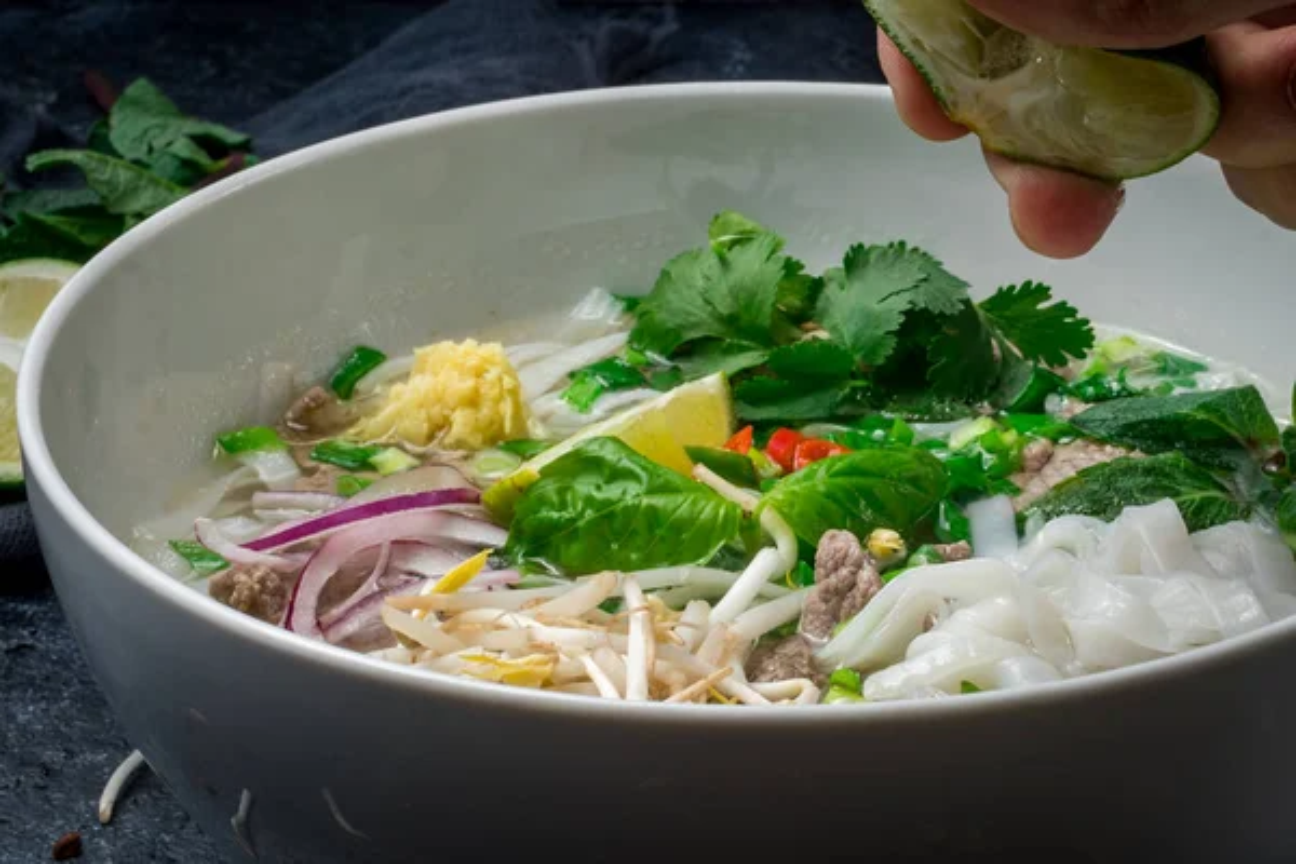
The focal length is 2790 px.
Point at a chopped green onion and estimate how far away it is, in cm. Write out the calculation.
Pixel: (601, 383)
Opposite edges: (564, 398), (638, 370)
Size in pixels = √((638 − 564)² + (398 − 370)²) = 79 px
Actual size ≈ 1.4 cm
Depth = focal length × actual size ÷ size in pixels = 2790 × 1.4 ÷ 79 = 49.4 cm
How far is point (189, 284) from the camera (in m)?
0.480
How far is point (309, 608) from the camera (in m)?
0.425
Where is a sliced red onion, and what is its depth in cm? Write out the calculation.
Pixel: (370, 515)
Opposite edges: (247, 545), (480, 497)
Size in pixels = √((480 − 247)² + (545 − 497)²) = 238 px
Actual size ≈ 3.8 cm
Depth = focal length × actual size ÷ size in pixels = 2790 × 3.8 ÷ 238 = 44.5 cm
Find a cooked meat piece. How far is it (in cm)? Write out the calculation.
Pixel: (1063, 469)
Opposite edges: (1014, 500), (1122, 448)
Size in pixels = √((1122 − 1014)² + (500 − 448)²) = 120 px
Actual size ≈ 2.0 cm
Depth = focal length × actual size ÷ size in pixels = 2790 × 2.0 ÷ 120 = 46.5 cm
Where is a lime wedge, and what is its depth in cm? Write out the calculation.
Pixel: (642, 435)
Opposite edges: (482, 495), (731, 400)
Size in pixels = √((731 − 482)² + (495 − 400)²) = 267 px
Actual size ≈ 4.5 cm
Depth = focal length × actual size ÷ size in pixels = 2790 × 4.5 ÷ 267 = 47.0 cm
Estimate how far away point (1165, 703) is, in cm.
35.1
